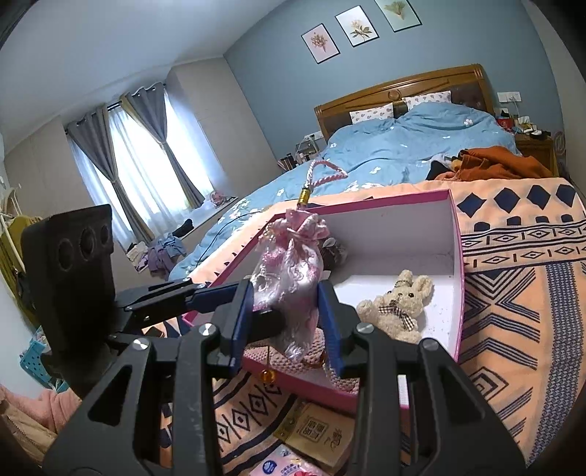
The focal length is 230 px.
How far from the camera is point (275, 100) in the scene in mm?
2333

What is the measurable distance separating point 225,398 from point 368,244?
30.0 cm

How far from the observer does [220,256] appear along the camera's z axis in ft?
2.00

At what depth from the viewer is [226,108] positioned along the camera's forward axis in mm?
2385

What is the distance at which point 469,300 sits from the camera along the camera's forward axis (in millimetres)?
185

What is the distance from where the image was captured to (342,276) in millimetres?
334

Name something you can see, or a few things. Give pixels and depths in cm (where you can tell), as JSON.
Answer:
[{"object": "cream bunny", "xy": [399, 307], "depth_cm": 20.2}, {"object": "tan packet", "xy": [322, 428]}, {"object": "floral tissue pack", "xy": [289, 467]}]

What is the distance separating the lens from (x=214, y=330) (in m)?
0.07

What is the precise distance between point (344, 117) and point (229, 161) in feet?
4.41

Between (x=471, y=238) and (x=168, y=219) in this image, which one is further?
(x=168, y=219)

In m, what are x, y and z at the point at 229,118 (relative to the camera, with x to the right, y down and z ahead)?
(-0.648, -1.337, 2.414)

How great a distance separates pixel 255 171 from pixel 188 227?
1.05 metres

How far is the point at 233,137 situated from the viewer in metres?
2.47

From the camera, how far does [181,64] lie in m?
1.94

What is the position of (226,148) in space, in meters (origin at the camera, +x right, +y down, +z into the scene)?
(-0.650, -0.937, 2.417)

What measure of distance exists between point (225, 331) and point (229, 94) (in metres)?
2.97

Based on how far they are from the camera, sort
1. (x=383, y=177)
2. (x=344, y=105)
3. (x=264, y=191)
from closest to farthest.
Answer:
1. (x=383, y=177)
2. (x=264, y=191)
3. (x=344, y=105)

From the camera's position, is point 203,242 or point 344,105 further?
point 344,105
